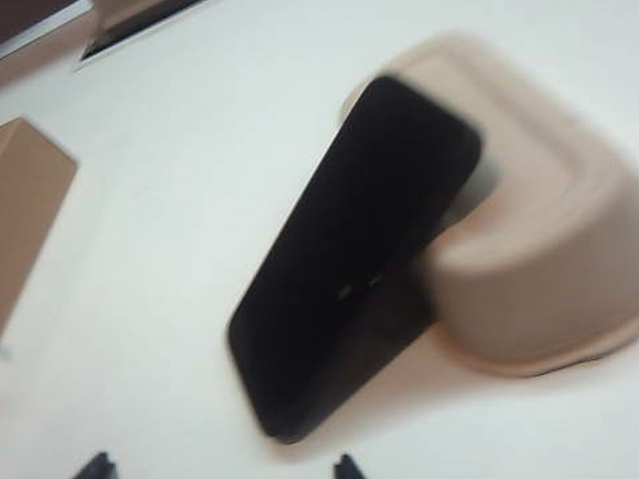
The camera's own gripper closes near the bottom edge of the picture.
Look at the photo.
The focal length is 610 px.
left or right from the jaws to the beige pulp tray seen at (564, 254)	Right.
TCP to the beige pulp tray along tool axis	12.9 centimeters.
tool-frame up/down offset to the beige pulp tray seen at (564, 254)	Down: 4.1 centimeters.
